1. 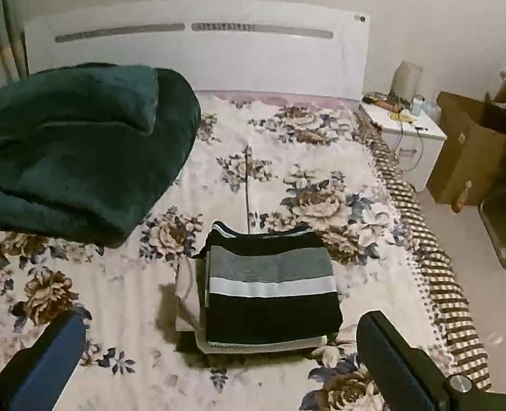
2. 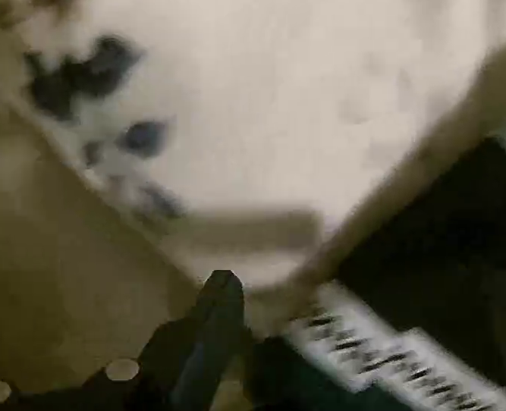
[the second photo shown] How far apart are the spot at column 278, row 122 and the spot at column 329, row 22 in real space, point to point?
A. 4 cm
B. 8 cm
A.

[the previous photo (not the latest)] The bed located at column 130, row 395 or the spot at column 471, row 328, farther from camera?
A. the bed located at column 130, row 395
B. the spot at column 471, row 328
B.

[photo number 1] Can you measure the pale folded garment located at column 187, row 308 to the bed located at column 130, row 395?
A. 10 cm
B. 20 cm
B.

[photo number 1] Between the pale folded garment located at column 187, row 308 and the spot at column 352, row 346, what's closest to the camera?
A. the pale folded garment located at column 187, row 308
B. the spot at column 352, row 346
A.

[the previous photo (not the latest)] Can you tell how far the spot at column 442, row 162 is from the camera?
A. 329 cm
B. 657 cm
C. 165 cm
C.

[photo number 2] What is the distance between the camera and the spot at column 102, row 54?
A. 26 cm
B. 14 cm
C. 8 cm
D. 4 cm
B.

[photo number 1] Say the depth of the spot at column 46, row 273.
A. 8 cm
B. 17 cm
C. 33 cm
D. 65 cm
D.

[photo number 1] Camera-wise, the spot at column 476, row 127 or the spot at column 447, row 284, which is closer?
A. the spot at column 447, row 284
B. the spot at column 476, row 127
A.

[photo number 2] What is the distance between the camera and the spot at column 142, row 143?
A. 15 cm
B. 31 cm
A.

